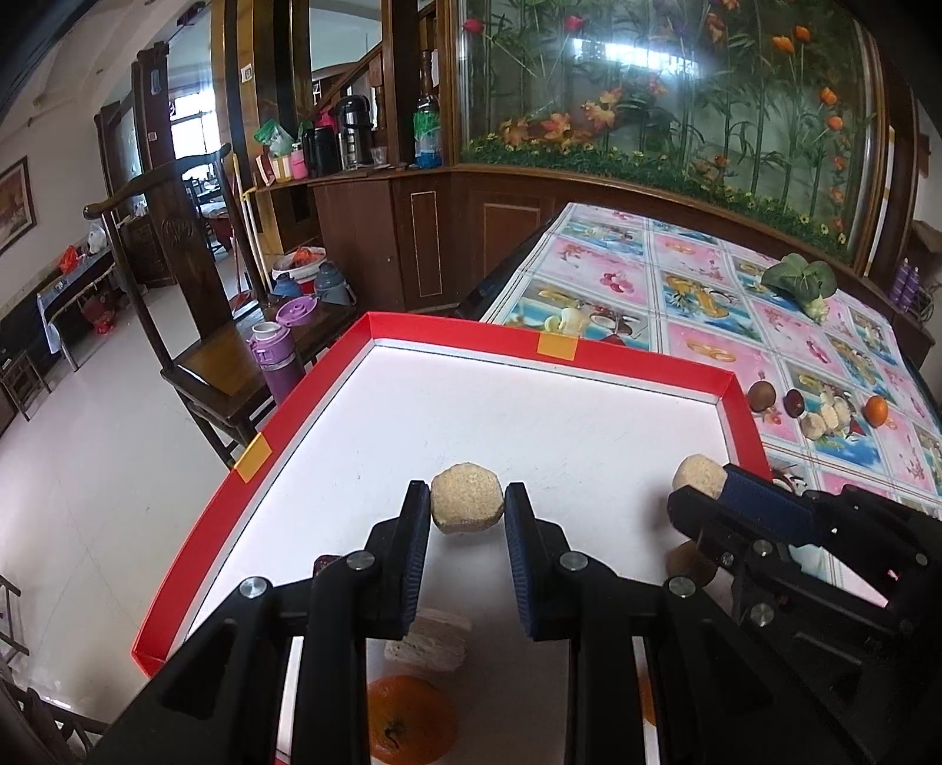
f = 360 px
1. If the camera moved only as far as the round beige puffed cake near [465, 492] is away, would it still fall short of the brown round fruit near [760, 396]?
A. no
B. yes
B
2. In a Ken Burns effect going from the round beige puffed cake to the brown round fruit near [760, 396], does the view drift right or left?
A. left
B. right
B
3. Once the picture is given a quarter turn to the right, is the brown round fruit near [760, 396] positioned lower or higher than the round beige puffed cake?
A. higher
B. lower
B
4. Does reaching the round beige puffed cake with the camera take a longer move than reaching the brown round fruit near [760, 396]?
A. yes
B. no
B
